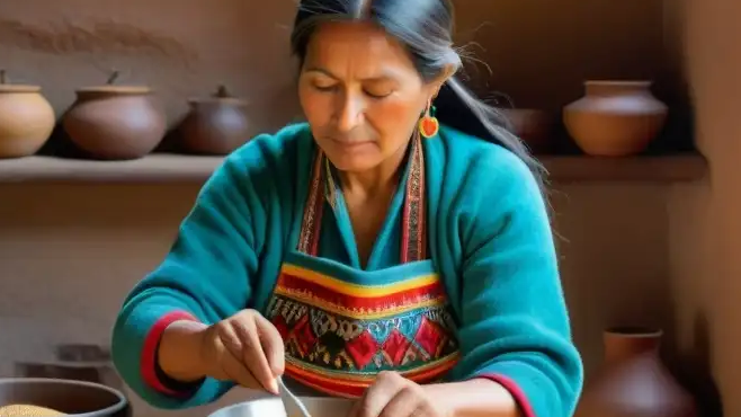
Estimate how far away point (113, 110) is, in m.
4.023
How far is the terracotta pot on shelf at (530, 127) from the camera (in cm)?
403.9
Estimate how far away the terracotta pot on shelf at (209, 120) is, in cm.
409.0
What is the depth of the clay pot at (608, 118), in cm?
393.8
